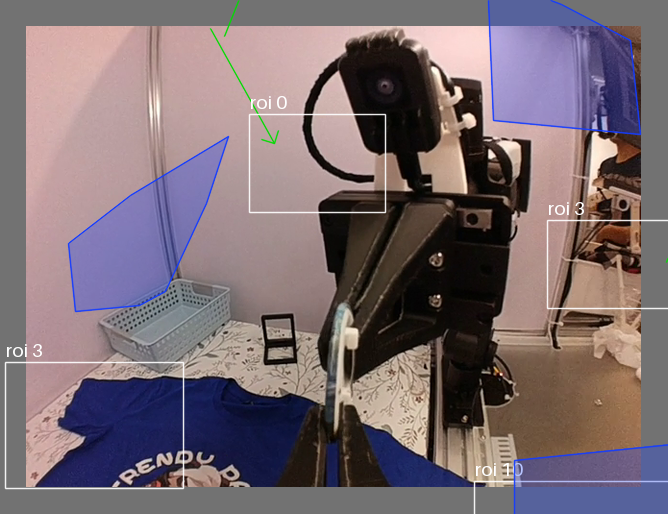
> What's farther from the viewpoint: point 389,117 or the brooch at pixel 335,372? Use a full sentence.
Of point 389,117 and the brooch at pixel 335,372, the one sitting further away is point 389,117.
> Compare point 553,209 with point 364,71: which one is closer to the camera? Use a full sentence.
Depth-wise, of point 553,209 and point 364,71, the nearer is point 364,71.
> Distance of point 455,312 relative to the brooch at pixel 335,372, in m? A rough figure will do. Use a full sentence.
distance from the brooch at pixel 335,372 to point 455,312 is roughly 0.09m
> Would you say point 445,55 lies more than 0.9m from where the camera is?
no
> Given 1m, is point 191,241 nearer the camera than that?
yes
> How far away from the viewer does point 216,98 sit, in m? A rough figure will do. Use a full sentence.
Relative to the camera, point 216,98 sits at a depth of 0.71m.
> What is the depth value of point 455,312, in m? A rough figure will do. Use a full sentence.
Relative to the camera, point 455,312 sits at a depth of 0.15m.
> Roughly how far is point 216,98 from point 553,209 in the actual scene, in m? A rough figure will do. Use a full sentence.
The distance separating point 216,98 and point 553,209 is roughly 0.82m.
